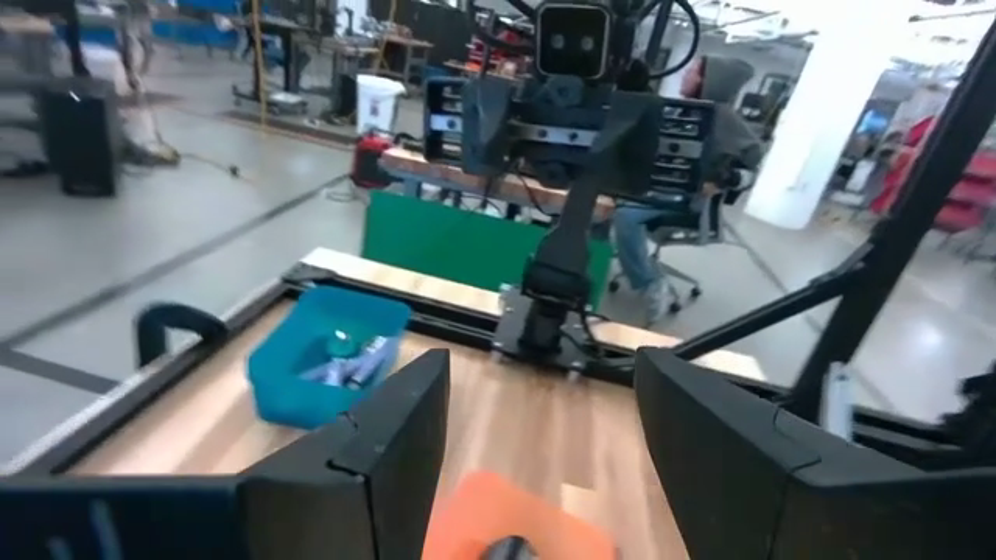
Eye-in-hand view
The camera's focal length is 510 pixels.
Q: To line the hand up with the blue bin at (299, 403), how far left or right, and how far up or down?
[A] 20.5 cm right; 21.7 cm up
[B] 20.5 cm right; 21.7 cm down
[C] 20.5 cm left; 21.7 cm down
[D] 20.5 cm left; 21.7 cm up
A: C
Q: What forward advance puts the fingertips level with the blue bin at (299, 403)?
[A] 31.6 cm
[B] 46.1 cm
[C] 67.1 cm
[D] 97.6 cm
A: A
